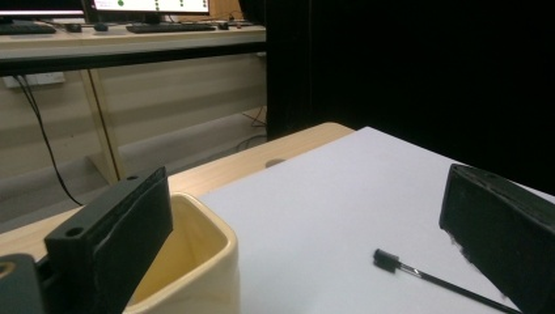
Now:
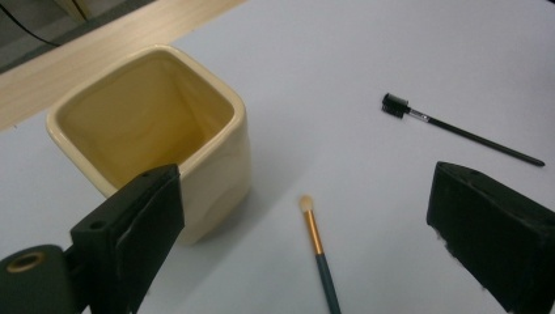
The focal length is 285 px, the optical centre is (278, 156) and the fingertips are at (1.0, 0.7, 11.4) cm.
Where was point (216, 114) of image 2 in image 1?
[212, 249]
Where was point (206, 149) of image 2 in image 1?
[195, 273]
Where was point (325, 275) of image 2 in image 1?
out of view
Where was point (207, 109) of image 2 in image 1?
[205, 246]
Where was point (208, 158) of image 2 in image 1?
[194, 284]
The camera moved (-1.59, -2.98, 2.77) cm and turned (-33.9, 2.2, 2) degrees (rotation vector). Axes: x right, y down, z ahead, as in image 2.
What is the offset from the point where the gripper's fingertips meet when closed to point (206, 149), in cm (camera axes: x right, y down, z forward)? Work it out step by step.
Same point in image 1: (195, 273)
Lens distortion: small
With the camera's turn undone = (195, 273) rotated by (33.9, -2.2, -2) degrees = (189, 101)
Parallax in y = 101 − 149 = -48 px
Pixels from centre = 101 − 156 = -55 px
Depth = (focal length × move down − pixels from centre × move ahead) / parallax = (285 × (-2.98) − (-55) × 2.77) / (-48) = (-849.3 − (-152.35)) / (-48) = -696.95 / (-48) = 14.5 cm
Right of the camera = (x − centre x) × depth / focal length = (206 − 278) × 14.5 / 285 = -3.7 cm
Down from the camera = (y − centre y) × depth / focal length = (149 − 156) × 14.5 / 285 = -0.4 cm
From the fingertips = (right, down, depth) − fingertips = (-3.7, -0.4, 14.5) − (1.0, 0.7, 11.4) = (-4.7, -1.1, 3.1) cm
Between the fingers? no
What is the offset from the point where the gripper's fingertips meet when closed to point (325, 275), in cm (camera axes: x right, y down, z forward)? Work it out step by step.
Same point in image 1: out of view, so can't triangulate
Estimated depth ≈ 21.5 cm
Right of the camera = (x − centre x) × depth / focal length = (325 − 278) × 21.5 / 285 = 3.5 cm
Down from the camera = (y − centre y) × depth / focal length = (275 − 156) × 21.5 / 285 = 9.0 cm
From the fingertips = (right, down, depth) − fingertips = (3.5, 9.0, 21.5) − (1.0, 0.7, 11.4) = (2.5, 8.3, 10.1) cm
Between the fingers? no
